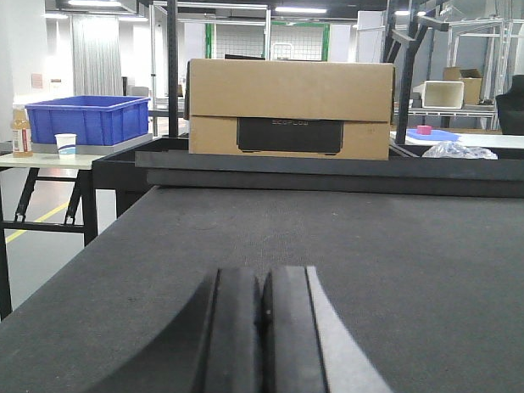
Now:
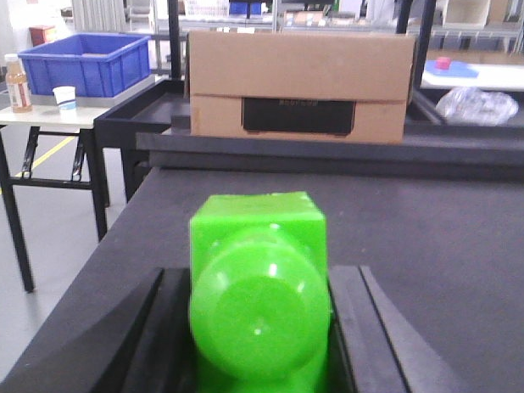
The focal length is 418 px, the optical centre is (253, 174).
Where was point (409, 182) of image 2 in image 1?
[398, 197]
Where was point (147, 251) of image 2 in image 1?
[143, 237]
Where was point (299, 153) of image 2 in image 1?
[292, 169]
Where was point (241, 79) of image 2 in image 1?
[236, 101]
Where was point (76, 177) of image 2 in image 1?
[69, 221]
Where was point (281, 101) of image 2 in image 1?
[273, 121]
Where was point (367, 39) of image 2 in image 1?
[350, 65]
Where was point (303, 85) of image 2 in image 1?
[294, 106]
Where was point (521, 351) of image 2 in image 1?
[520, 300]
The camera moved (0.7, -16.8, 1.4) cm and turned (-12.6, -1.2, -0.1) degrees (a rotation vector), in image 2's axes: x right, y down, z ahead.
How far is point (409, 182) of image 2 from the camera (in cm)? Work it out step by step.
In image 1: (398, 197)
Lens distortion: small
Without the rotation = (398, 197) rotated by (12.6, 1.2, 0.1) degrees = (410, 105)
Disparity in y = 105 - 182 = -77 px
Pixels from centre = 105 - 174 = -69 px
Depth = (focal length * move down - pixels from centre * move ahead) / disparity = (418 * (-16.8) - (-69) * 1.4) / (-77) = (-7022.4 - (-96.6)) / (-77) = -6925.8 / (-77) = 89.9 cm
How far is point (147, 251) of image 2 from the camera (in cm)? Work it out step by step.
In image 1: (143, 237)
Lens distortion: small
Without the rotation = (143, 237) rotated by (12.6, 1.2, 0.1) degrees = (153, 144)
Disparity in y = 144 - 251 = -107 px
Pixels from centre = 144 - 174 = -30 px
Depth = (focal length * move down - pixels from centre * move ahead) / disparity = (418 * (-16.8) - (-30) * 1.4) / (-107) = (-7022.4 - (-42)) / (-107) = -6980.4 / (-107) = 65.2 cm
